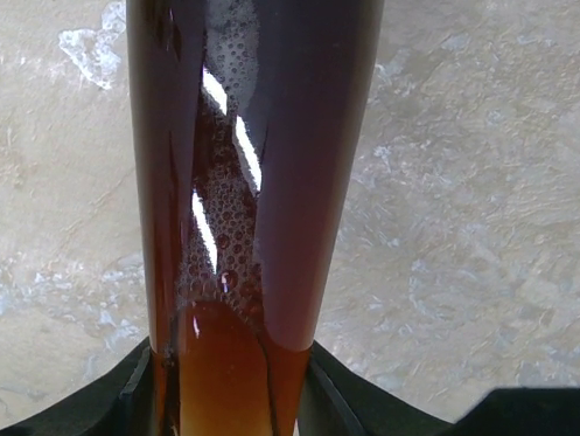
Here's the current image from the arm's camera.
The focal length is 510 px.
camera range to the surface at [414, 318] (m) ... 0.242
the surface at [179, 341] distance from lens (m) ... 0.112
est. distance the surface at [444, 412] to the surface at [61, 66] (m) ... 0.244
the surface at [411, 135] observed depth (m) ... 0.230
Euclidean the surface at [414, 318]–the surface at [427, 172] (m) ... 0.068
z offset the surface at [444, 412] from the surface at [187, 0] (m) ... 0.151
